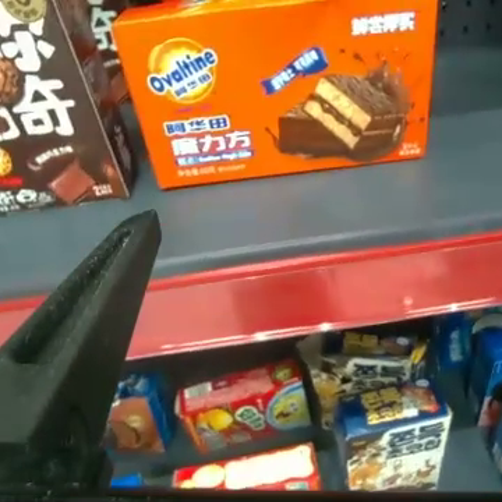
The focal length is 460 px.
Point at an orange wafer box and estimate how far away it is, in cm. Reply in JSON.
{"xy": [280, 84], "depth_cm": 26.0}
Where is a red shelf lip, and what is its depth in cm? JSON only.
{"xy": [268, 300], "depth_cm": 23.7}
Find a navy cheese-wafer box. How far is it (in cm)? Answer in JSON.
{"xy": [392, 419], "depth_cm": 43.5}
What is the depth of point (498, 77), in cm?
40.5
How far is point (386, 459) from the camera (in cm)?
45.9
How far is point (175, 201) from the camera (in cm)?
28.6
